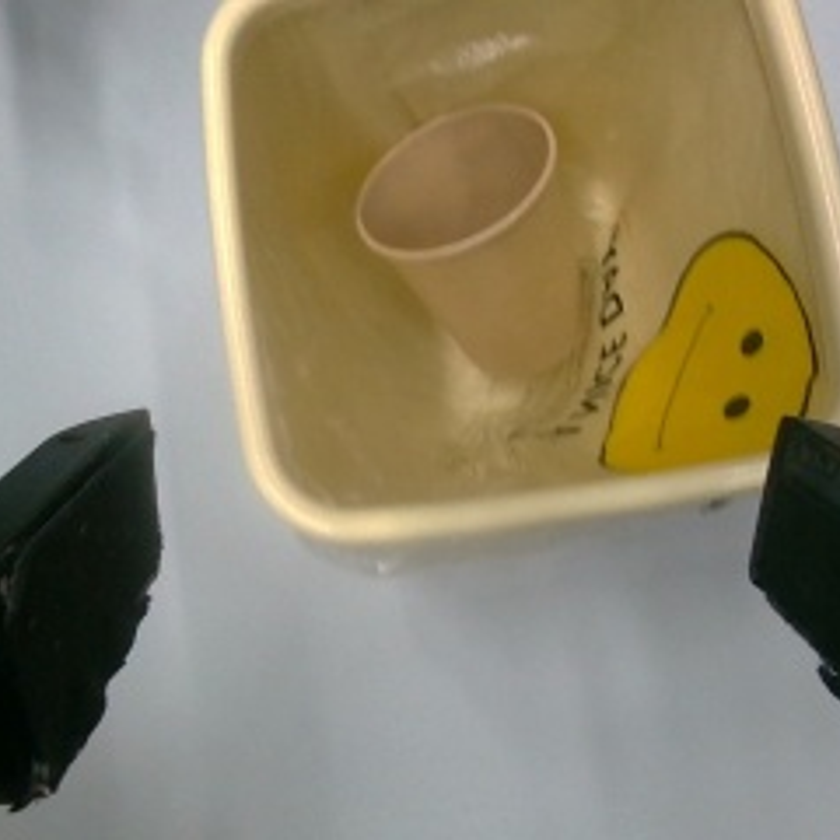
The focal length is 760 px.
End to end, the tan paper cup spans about 0.09 m.
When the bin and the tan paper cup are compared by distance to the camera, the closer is the bin.
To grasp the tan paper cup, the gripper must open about 0.06 m.
